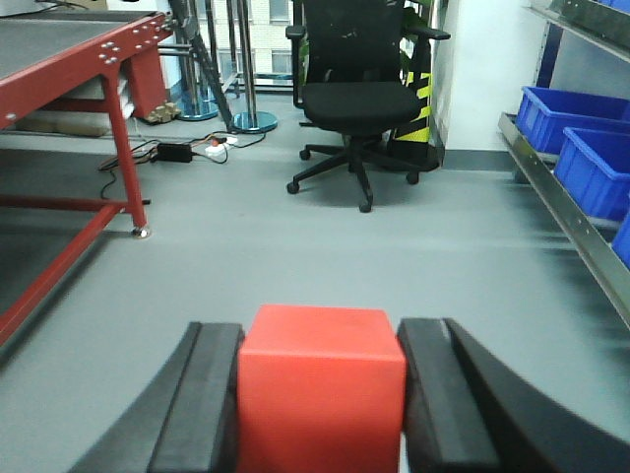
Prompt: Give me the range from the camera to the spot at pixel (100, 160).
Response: 258.2 cm

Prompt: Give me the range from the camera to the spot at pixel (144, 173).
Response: 245.7 cm

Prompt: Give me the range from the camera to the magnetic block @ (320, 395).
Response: 9.2 cm

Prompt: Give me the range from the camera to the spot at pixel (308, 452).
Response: 9.4 cm

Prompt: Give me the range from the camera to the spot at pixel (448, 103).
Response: 232.0 cm

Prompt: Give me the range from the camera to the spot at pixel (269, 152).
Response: 264.1 cm

